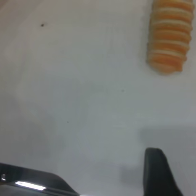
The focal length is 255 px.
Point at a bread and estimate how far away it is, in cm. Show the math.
Pixel: (170, 33)
Edge pixels: (149, 34), (191, 38)
Span in pixels = √((191 − 149)² + (38 − 34)²) = 42 px
Physical span ≈ 6.2 cm
Distance from the camera = focal length × physical span / span in pixels = 255 × 6.2 / 42 = 37.6 cm
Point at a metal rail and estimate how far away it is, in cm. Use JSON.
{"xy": [30, 184], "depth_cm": 41.6}
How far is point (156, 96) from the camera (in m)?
0.407
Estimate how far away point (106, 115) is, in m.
0.413
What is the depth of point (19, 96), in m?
0.434
